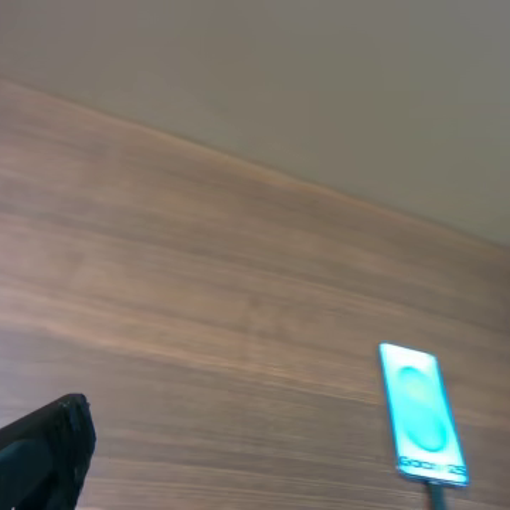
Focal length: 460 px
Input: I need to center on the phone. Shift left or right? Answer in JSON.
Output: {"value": "right"}
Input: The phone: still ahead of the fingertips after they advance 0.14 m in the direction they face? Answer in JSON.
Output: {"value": true}
